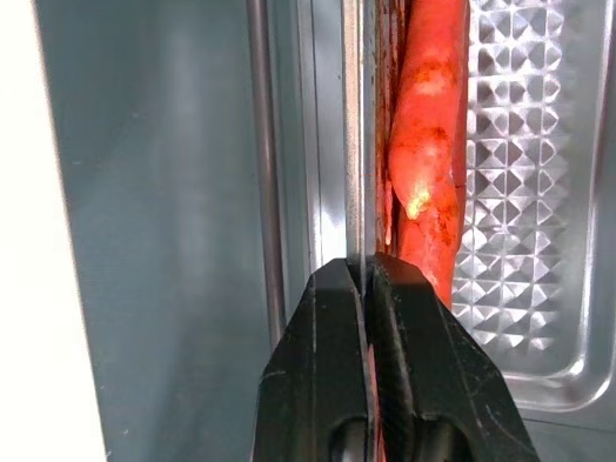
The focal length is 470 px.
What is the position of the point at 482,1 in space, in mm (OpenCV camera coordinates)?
(89, -117, 233)

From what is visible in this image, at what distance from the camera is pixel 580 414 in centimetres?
24.3

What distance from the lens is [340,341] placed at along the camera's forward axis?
0.07 metres

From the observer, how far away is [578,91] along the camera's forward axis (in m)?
0.23

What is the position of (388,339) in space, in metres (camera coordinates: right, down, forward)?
(0.012, 0.016, 0.070)

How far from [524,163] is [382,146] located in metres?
0.17

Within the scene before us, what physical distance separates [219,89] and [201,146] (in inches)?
1.14

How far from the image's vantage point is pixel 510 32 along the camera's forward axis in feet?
0.76

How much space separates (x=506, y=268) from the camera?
10.00 inches

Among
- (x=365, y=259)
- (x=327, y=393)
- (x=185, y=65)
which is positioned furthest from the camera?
(x=185, y=65)

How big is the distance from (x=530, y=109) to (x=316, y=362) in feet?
0.72

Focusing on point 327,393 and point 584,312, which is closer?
point 327,393

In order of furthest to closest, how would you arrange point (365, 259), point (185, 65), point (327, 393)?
point (185, 65), point (365, 259), point (327, 393)

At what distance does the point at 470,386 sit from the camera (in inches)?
2.38

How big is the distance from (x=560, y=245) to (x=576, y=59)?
0.307 feet

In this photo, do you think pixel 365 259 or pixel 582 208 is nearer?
pixel 365 259

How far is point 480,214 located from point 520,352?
81 millimetres

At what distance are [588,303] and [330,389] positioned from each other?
0.23 meters

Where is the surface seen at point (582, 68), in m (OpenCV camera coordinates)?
(0.134, -0.079, 0.224)

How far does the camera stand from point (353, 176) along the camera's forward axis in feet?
0.28

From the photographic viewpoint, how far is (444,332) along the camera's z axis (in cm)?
6.7

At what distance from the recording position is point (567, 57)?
0.23 m
